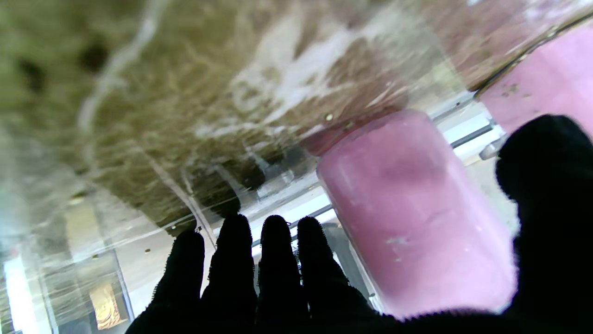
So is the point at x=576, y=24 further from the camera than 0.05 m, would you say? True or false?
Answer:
True
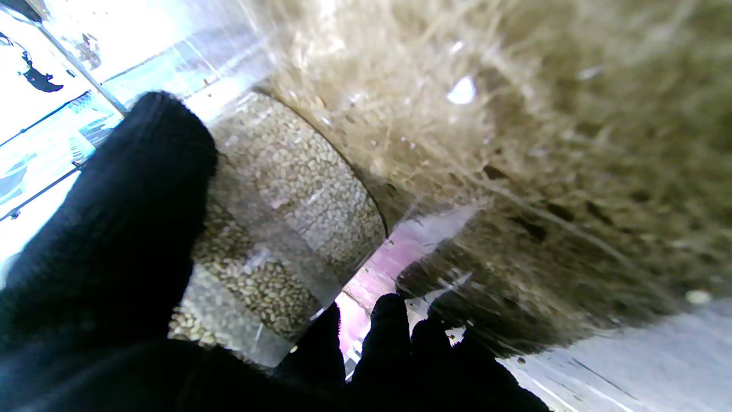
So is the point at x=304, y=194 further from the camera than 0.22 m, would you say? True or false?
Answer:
False
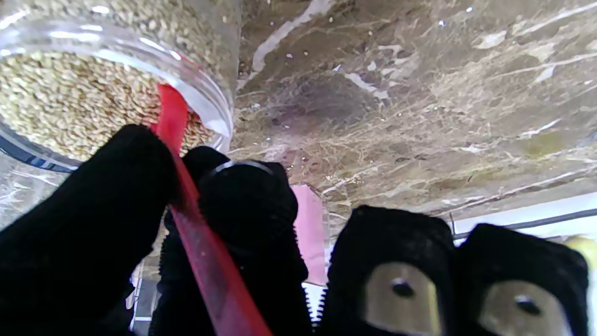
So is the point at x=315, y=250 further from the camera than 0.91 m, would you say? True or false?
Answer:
False
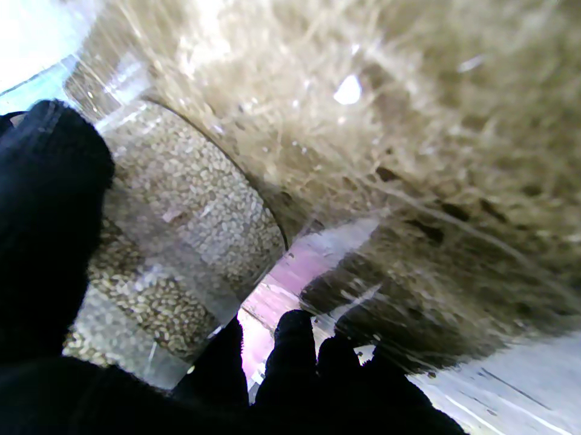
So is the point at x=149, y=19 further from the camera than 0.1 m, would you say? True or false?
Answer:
False
